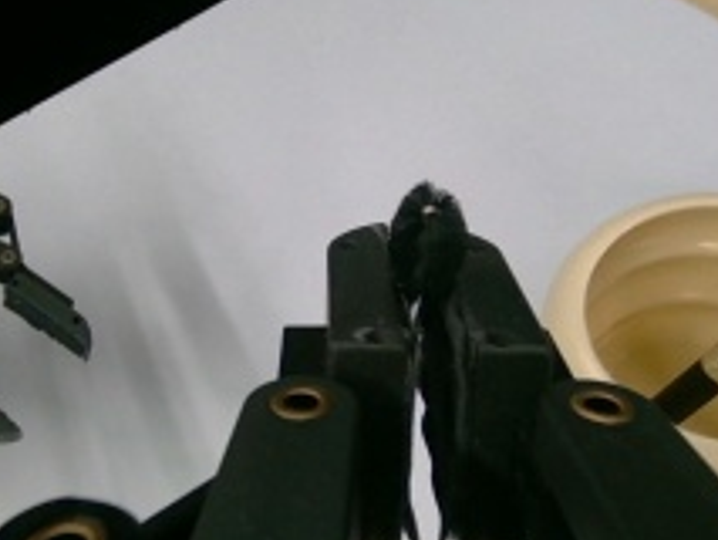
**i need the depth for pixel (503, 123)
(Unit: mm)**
It's about 406 millimeters away.

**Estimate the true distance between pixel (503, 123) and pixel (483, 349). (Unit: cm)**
I'd say 35.0 centimeters.

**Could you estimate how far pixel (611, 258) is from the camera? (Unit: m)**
Estimated at 0.243 meters.

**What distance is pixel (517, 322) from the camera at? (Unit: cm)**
Its depth is about 7.9 centimeters.

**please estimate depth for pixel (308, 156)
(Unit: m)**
Pixel (308, 156) sits about 0.430 meters away.

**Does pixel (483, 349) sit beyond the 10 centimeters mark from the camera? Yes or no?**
no

